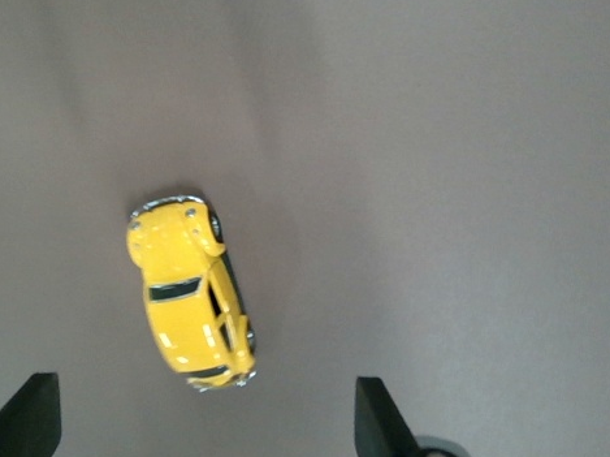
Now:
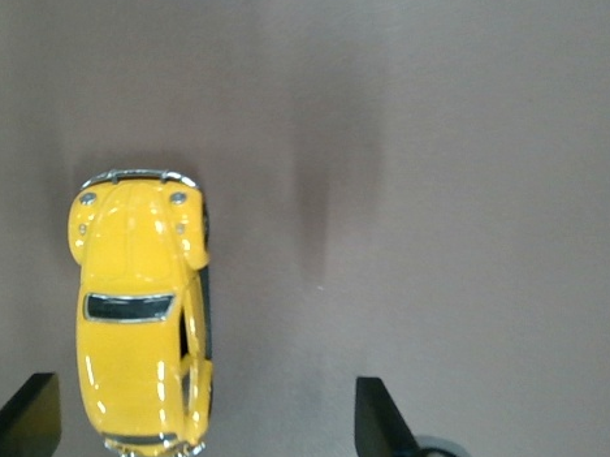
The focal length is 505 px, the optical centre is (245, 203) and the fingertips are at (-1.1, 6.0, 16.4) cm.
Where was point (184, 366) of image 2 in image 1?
[220, 321]
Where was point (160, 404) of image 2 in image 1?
[211, 350]
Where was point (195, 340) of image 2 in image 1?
[225, 302]
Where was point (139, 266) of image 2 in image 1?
[176, 262]
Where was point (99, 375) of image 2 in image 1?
[168, 337]
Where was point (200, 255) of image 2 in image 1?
[216, 246]
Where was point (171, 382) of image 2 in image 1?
[215, 334]
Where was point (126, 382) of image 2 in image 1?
[186, 339]
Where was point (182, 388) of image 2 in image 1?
[222, 335]
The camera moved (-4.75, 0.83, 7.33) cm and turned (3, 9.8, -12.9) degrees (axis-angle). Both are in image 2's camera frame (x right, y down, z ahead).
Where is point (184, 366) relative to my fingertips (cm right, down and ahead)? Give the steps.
Match in image 1: (220, 321)
Lens distortion: small
Corrected for the turn = (220, 321) rotated by (-3, -9.8, 12.9) degrees = (101, 334)
Parallax in x = 101 - 184 = -83 px
Pixels from centre = 101 - 245 = -144 px
Depth = (focal length × move right - pixels from centre × move ahead) / parallax = (505 × (-4.75) - (-144) × 7.33) / (-83) = (-2398.75 - (-1055.52)) / (-83) = -1343.23 / (-83) = 16.2 cm
Right of the camera = (x - centre x) × depth / focal length = (184 - 245) × 16.2 / 505 = -2.0 cm
Down from the camera = (y - centre y) × depth / focal length = (366 - 203) × 16.2 / 505 = 5.2 cm
Offset = (right, down, depth) - fingertips = (-2.0, 5.2, 16.2) - (-1.1, 6.0, 16.4) = (-0.9, -0.8, -0.2) cm
Would the fingertips close on that exact spot? yes
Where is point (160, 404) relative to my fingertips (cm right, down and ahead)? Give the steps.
Match in image 1: (211, 350)
Lens distortion: small
Corrected for the turn = (211, 350) rotated by (-3, -9.8, 12.9) degrees = (85, 362)
Parallax in x = 85 - 160 = -75 px
Pixels from centre = 85 - 245 = -160 px
Depth = (focal length × move right - pixels from centre × move ahead) / parallax = (505 × (-4.75) - (-160) × 7.33) / (-75) = (-2398.75 - (-1172.8)) / (-75) = -1225.95 / (-75) = 16.3 cm
Right of the camera = (x - centre x) × depth / focal length = (160 - 245) × 16.3 / 505 = -2.7 cm
Down from the camera = (y - centre y) × depth / focal length = (404 - 203) × 16.3 / 505 = 6.5 cm
Offset = (right, down, depth) - fingertips = (-2.7, 6.5, 16.3) - (-1.1, 6.0, 16.4) = (-1.6, 0.5, -0.1) cm
Would the fingertips close on that exact spot? yes
